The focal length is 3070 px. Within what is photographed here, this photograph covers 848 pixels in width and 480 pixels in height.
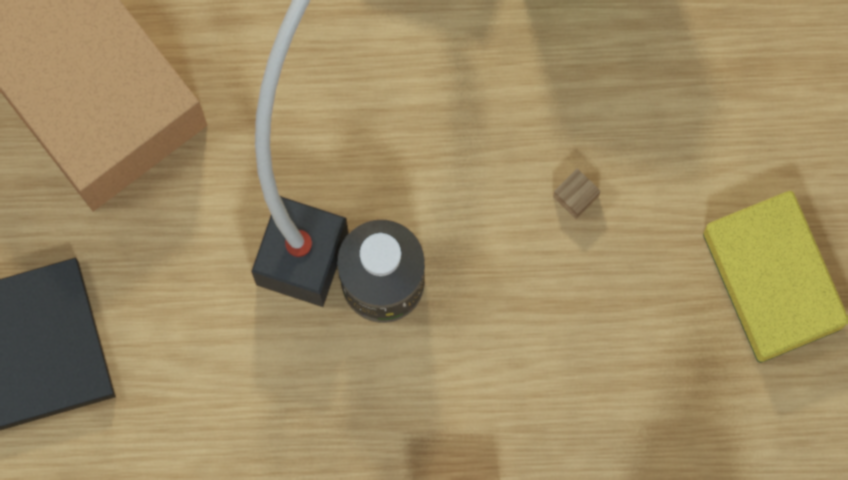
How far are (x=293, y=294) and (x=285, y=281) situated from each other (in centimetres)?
5.1

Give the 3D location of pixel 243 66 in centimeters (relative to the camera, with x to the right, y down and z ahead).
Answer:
(-14.5, -13.9, 246.2)

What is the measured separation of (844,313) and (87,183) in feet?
1.95

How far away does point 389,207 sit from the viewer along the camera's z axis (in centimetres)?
244.2

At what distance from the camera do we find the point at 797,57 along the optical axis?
2462 mm

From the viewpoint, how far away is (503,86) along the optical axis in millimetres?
2459

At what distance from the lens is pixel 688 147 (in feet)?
8.04

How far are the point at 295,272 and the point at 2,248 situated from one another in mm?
250

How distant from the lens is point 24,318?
7.895 ft

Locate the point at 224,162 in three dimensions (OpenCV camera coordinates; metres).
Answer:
(-0.159, -0.062, 2.449)

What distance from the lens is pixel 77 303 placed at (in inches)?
94.81

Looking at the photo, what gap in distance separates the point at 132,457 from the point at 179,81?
0.30 m

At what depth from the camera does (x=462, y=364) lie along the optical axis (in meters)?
2.42

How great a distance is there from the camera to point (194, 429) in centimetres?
241.3

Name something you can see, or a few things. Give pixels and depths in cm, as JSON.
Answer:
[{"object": "cube", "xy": [576, 193], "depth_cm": 241.7}, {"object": "sponge", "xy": [775, 276], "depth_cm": 239.3}]
